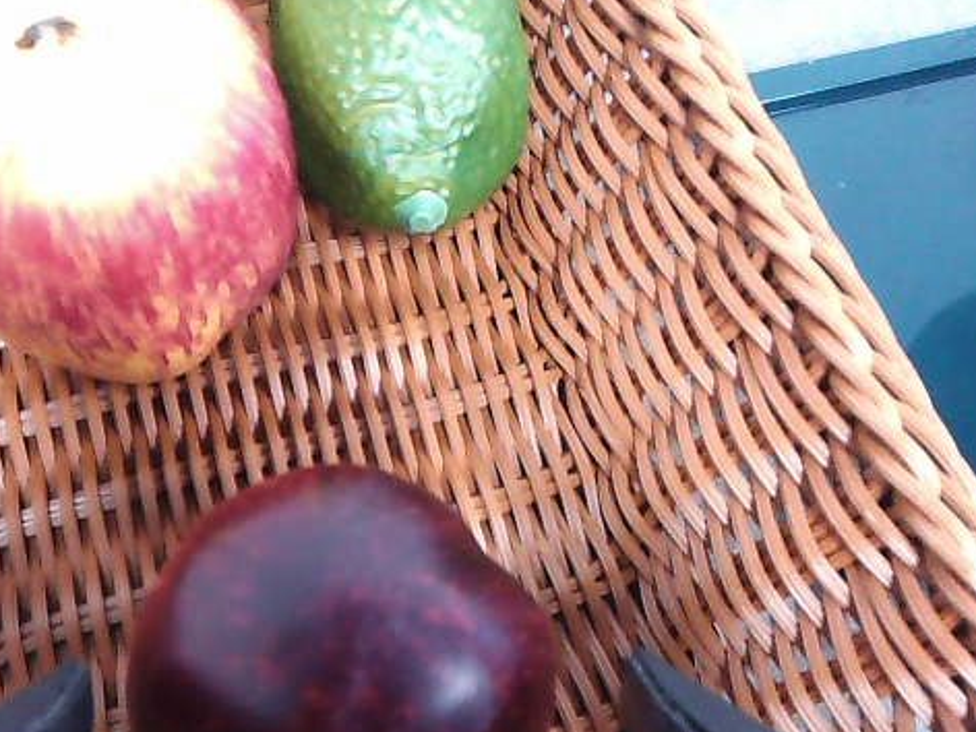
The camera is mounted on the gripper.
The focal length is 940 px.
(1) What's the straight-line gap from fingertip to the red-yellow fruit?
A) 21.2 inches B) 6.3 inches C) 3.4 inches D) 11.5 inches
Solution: C
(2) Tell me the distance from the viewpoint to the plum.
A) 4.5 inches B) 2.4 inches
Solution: A
